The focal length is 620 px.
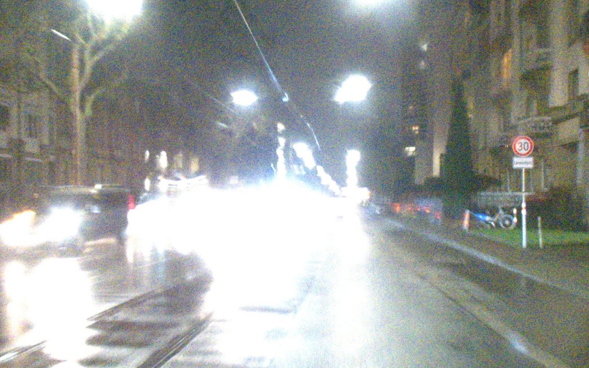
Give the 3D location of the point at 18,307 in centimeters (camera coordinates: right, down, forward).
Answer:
(-399, 170, 896)

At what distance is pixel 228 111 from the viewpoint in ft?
179

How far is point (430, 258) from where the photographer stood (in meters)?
17.1

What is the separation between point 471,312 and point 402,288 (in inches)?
93.1

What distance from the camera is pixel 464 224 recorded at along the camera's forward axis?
28.2 meters

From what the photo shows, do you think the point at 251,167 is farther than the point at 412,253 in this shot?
Yes

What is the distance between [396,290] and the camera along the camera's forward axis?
10782 millimetres

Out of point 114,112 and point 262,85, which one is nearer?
point 262,85

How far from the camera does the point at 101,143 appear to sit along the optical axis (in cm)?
5322

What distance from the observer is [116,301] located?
9.12m

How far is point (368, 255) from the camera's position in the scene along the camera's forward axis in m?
16.9

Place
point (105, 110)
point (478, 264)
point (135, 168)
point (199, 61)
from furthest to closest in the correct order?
point (135, 168), point (105, 110), point (199, 61), point (478, 264)

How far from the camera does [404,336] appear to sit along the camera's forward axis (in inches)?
288

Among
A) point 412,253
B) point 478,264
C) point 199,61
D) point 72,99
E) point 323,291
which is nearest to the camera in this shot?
point 323,291

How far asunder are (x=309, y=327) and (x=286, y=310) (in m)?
1.00

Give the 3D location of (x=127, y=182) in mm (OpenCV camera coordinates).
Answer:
(-15964, -133, 59273)

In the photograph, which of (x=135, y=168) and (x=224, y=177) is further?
(x=135, y=168)

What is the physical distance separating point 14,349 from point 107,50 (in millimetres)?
21043

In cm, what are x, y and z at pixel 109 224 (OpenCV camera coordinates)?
(-549, 114, 1832)

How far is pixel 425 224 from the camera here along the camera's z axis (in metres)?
38.6

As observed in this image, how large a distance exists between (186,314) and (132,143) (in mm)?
53758

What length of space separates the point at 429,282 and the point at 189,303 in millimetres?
5031

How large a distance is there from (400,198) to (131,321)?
53088mm
